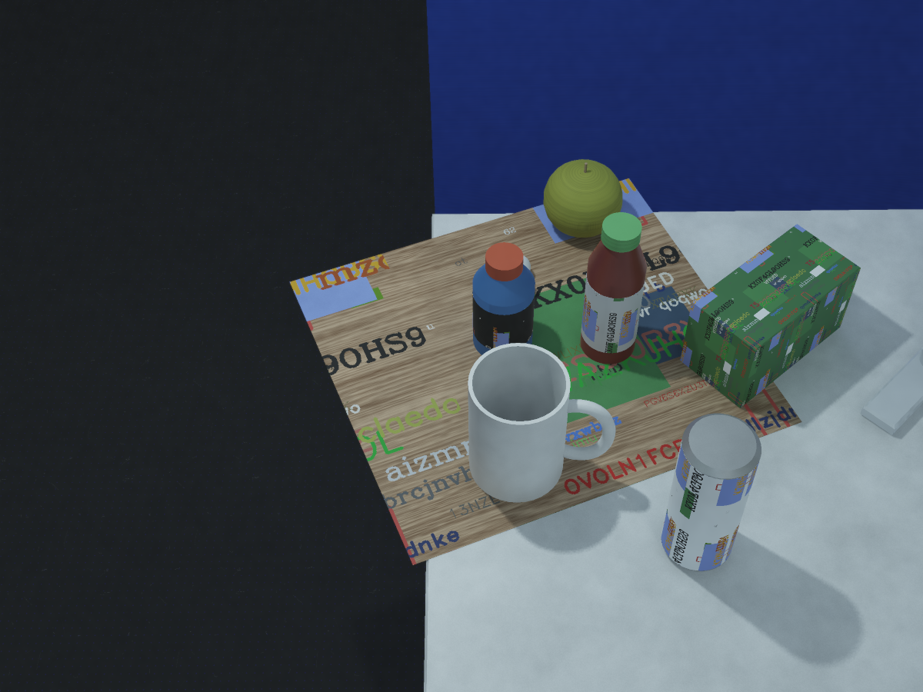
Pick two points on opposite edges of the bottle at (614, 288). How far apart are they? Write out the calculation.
True size ≈ 4.5 cm
Opposite edges: (585, 284), (642, 292)
Size in the image = √((642 - 585)² + (292 - 284)²) = 58 px
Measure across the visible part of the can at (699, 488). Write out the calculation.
True size ≈ 5.1 cm
Opposite edges: (672, 480), (745, 503)
Size in the image = √((745 - 672)² + (503 - 480)²) = 77 px
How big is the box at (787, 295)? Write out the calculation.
True size ≈ 15.0 cm
Opposite edges: (695, 371), (840, 254)
Size in the image = √((840 - 695)² + (371 - 254)²) = 186 px
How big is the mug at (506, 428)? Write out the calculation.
True size ≈ 9.6 cm
Opposite edges: (469, 455), (569, 385)
Size in the image = √((569 - 469)² + (455 - 385)²) = 122 px
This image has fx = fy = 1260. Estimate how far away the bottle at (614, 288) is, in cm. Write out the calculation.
Depth = focal length × true size / size in the image = 1260 × 4.5 / 58 = 97.8 cm
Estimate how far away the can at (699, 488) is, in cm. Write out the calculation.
Depth = focal length × true size / size in the image = 1260 × 5.1 / 77 = 83.5 cm
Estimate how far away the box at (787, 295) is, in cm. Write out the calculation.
Depth = focal length × true size / size in the image = 1260 × 15.0 / 186 = 101.6 cm
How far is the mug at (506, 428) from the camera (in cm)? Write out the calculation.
Depth = focal length × true size / size in the image = 1260 × 9.6 / 122 = 99.1 cm
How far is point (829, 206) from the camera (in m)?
1.61
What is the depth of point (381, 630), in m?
1.61
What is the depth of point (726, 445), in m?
0.84
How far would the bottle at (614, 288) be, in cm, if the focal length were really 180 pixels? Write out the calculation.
Depth = focal length × true size / size in the image = 180 × 4.5 / 58 = 14.0 cm
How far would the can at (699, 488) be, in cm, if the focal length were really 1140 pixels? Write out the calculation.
Depth = focal length × true size / size in the image = 1140 × 5.1 / 77 = 75.5 cm
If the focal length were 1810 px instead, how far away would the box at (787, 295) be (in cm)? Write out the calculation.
Depth = focal length × true size / size in the image = 1810 × 15.0 / 186 = 146.0 cm
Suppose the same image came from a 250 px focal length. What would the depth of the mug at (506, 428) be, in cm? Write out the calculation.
Depth = focal length × true size / size in the image = 250 × 9.6 / 122 = 19.7 cm
